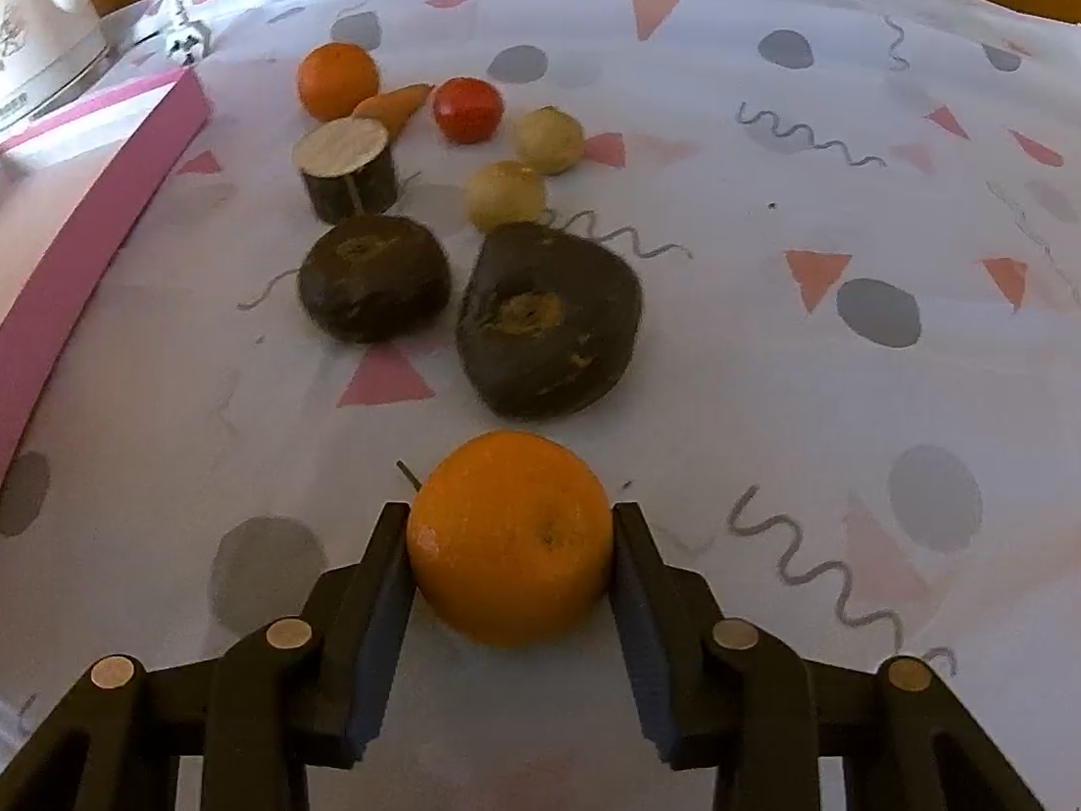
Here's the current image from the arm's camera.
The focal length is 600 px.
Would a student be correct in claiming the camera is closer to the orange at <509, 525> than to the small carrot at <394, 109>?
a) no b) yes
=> b)
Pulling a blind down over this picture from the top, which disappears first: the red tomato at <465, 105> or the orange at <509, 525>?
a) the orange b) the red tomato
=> b)
